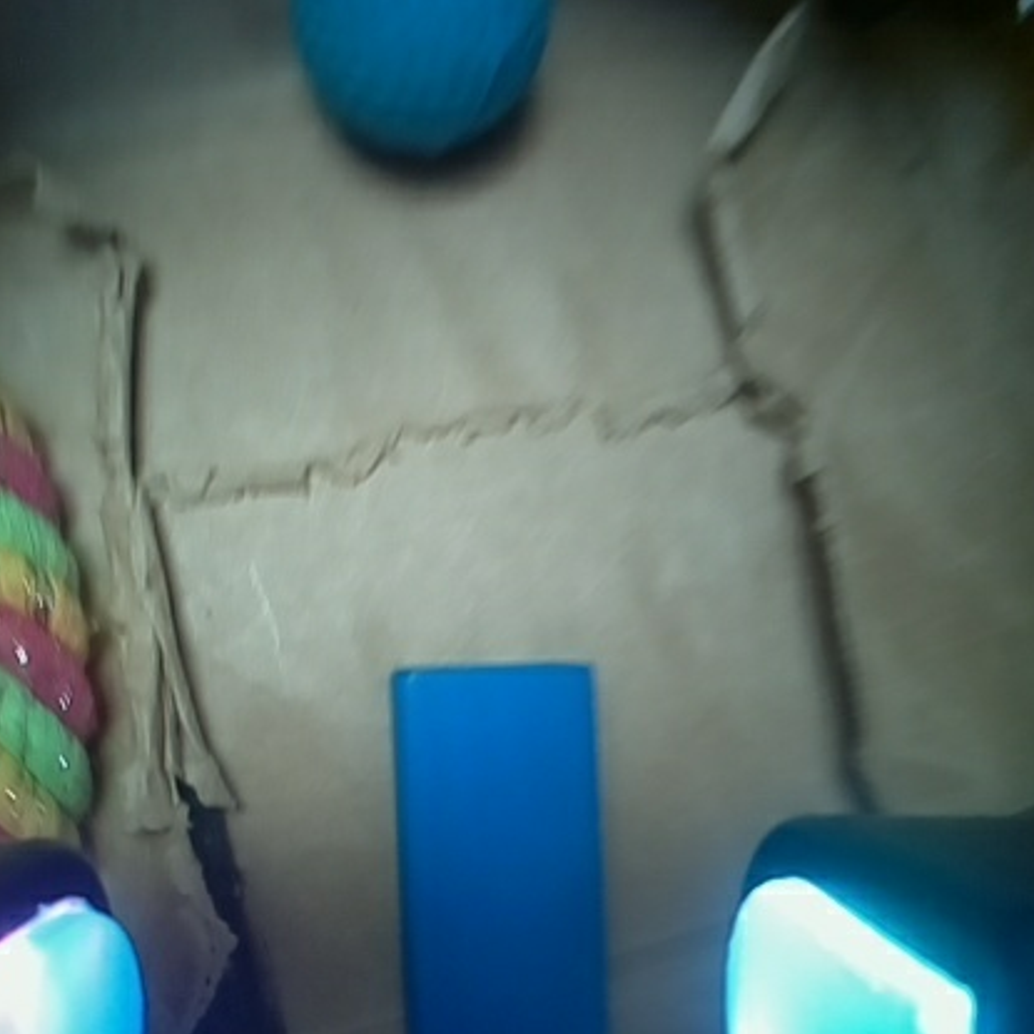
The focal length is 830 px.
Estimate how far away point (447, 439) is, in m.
0.134
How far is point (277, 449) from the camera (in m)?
0.132
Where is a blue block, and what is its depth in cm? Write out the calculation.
Location: (499, 873)
Opposite edges: (400, 881), (604, 873)
Size in pixels = sqrt((604 - 400)**2 + (881 - 873)**2) = 204 px
Actual size ~ 2.9 cm
Depth = focal length * actual size / size in pixels = 830 * 2.9 / 204 = 11.8 cm
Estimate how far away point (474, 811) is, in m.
0.116
